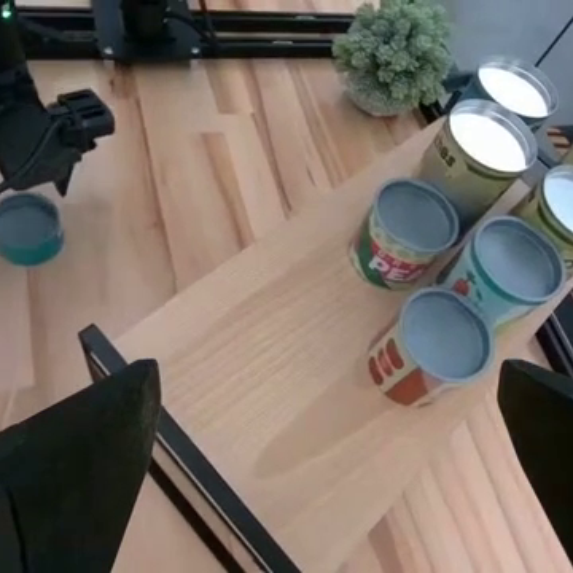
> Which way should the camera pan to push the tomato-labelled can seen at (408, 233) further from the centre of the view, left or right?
Left
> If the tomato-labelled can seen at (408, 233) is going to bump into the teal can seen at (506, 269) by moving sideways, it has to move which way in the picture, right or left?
Right
